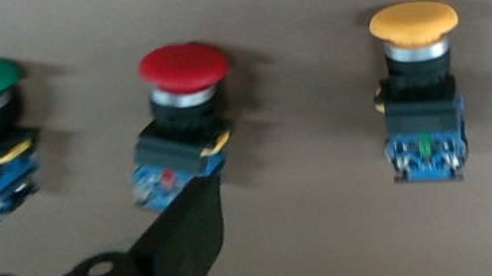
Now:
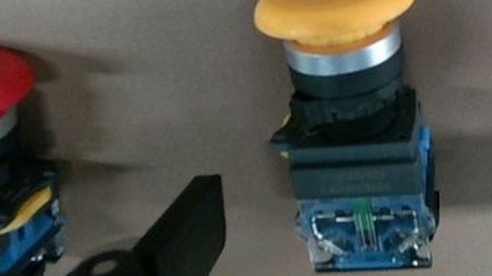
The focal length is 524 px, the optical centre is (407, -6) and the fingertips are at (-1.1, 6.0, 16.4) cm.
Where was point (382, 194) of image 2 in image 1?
[436, 131]
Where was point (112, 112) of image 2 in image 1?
[267, 88]
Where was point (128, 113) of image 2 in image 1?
[277, 88]
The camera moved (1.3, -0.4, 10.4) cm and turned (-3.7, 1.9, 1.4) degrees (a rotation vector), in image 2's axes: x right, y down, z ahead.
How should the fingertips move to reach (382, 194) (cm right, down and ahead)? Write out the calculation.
Match in image 1: (436, 131)
Lens distortion: small
Corrected for the turn = (436, 131) rotated by (3.7, -1.9, -1.4) degrees = (421, 95)
Shift in y = 95 - 194 = -99 px
Pixels from centre = 95 - (-6) = 101 px
Depth = (focal length × move down - pixels from centre × move ahead) / shift = (524 × (-0.4) - 101 × 10.4) / (-99) = (-209.6 - 1050.4) / (-99) = -1260 / (-99) = 12.7 cm
Right of the camera = (x - centre x) × depth / focal length = (382 - 407) × 12.7 / 524 = -0.6 cm
Down from the camera = (y - centre y) × depth / focal length = (194 - (-6)) × 12.7 / 524 = 4.8 cm
Offset = (right, down, depth) - fingertips = (-0.6, 4.8, 12.7) - (-1.1, 6.0, 16.4) = (0.5, -1.2, -3.7) cm
Would closing now pinch that exact spot? maybe
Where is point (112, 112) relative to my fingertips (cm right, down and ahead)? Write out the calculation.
Match in image 1: (267, 88)
Lens distortion: small
Corrected for the turn = (267, 88) rotated by (3.7, -1.9, -1.4) degrees = (252, 58)
Shift in x = 252 - 112 = 140 px
Pixels from centre = 252 - 407 = -155 px
Depth = (focal length × move right - pixels from centre × move ahead) / shift = (524 × 1.3 - (-155) × 10.4) / 140 = (681.2 - (-1612)) / 140 = 2293.2 / 140 = 16.4 cm
Right of the camera = (x - centre x) × depth / focal length = (112 - 407) × 16.4 / 524 = -9.2 cm
Down from the camera = (y - centre y) × depth / focal length = (112 - (-6)) × 16.4 / 524 = 3.7 cm
Offset = (right, down, depth) - fingertips = (-9.2, 3.7, 16.4) - (-1.1, 6.0, 16.4) = (-8.1, -2.3, 0.0) cm
Would closing now pinch that exact spot? no
